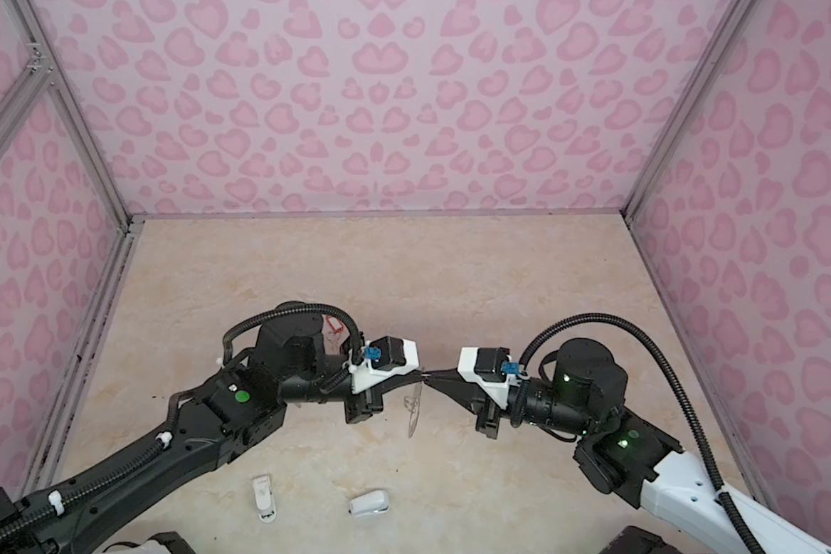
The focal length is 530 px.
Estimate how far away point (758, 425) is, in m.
0.91
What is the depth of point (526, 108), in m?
1.06
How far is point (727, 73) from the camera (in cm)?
94.9
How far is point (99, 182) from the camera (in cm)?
115.9
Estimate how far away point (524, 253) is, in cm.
116.4
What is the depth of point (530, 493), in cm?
84.8
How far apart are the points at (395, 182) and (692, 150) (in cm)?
59.5
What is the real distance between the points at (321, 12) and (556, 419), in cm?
73.8
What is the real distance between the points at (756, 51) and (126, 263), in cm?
125.1
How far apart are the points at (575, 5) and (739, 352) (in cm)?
67.5
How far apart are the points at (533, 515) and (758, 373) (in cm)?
47.0
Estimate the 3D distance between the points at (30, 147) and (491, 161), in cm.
89.5
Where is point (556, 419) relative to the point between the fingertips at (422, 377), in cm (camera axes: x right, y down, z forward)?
14.7, 3.6, -6.5
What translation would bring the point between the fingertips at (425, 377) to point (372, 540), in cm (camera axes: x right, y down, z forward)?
-6.5, 26.7, 9.9
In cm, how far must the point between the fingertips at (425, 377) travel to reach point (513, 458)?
30.1
